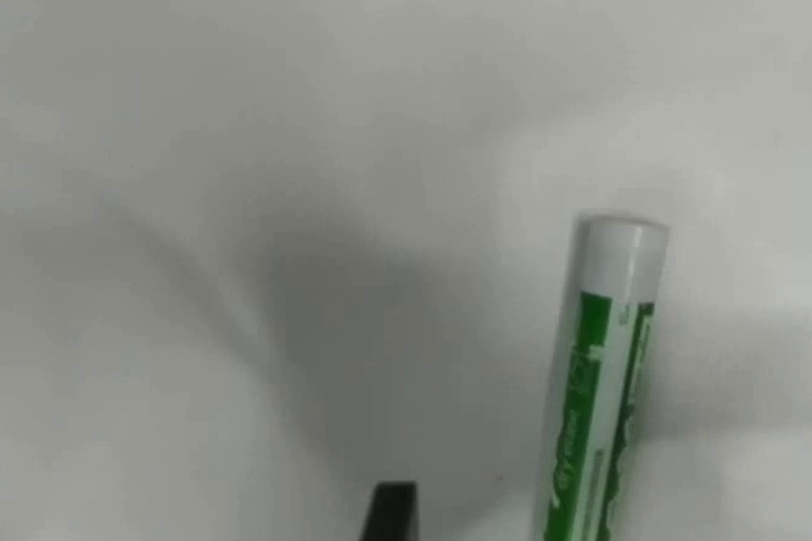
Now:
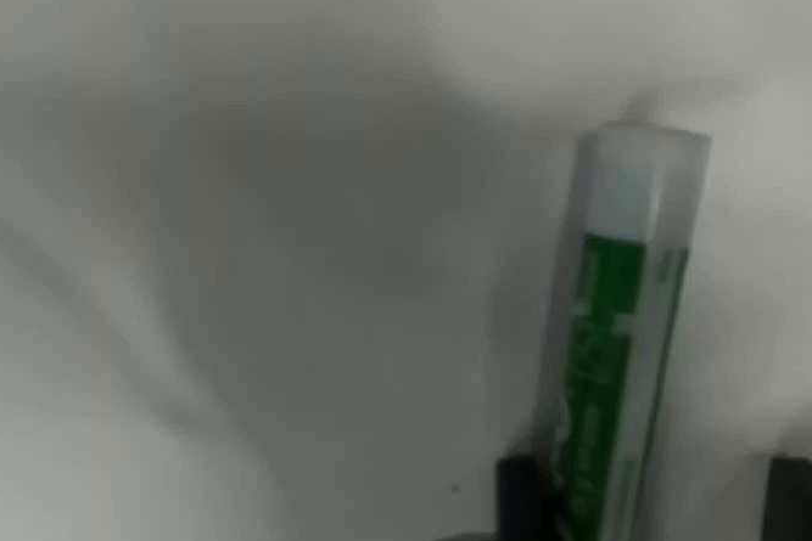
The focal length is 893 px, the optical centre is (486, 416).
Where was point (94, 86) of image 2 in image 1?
[251, 187]
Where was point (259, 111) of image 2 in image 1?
[362, 203]
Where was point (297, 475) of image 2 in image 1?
[378, 457]
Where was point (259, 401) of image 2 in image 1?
[354, 403]
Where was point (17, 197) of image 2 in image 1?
[193, 261]
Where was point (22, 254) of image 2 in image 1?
[194, 300]
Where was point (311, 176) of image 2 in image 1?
[396, 247]
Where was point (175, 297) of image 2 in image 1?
[298, 329]
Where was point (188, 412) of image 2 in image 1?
[303, 411]
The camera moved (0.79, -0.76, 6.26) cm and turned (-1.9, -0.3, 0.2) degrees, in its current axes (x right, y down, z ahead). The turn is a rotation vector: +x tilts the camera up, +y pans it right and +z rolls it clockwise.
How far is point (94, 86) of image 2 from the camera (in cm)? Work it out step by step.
Match in image 1: (251, 187)
Lens distortion: small
Without the rotation = (251, 187) rotated by (1.9, 0.3, -0.2) degrees = (253, 156)
Disparity in x = 253 - 94 = 159 px
Pixels from centre = 253 - 486 = -233 px
Depth = (focal length * move right - pixels from centre * move ahead) / disparity = (893 * 0.79 - (-233) * 6.26) / 159 = (705.47 - (-1458.58)) / 159 = 2164.05 / 159 = 13.6 cm
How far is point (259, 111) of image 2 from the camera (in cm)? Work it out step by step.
Match in image 1: (362, 203)
Lens distortion: small
Without the rotation = (362, 203) rotated by (1.9, 0.3, -0.2) degrees = (365, 172)
Disparity in x = 365 - 259 = 106 px
Pixels from centre = 365 - 486 = -121 px
Depth = (focal length * move right - pixels from centre * move ahead) / disparity = (893 * 0.79 - (-121) * 6.26) / 106 = (705.47 - (-757.46)) / 106 = 1462.93 / 106 = 13.8 cm
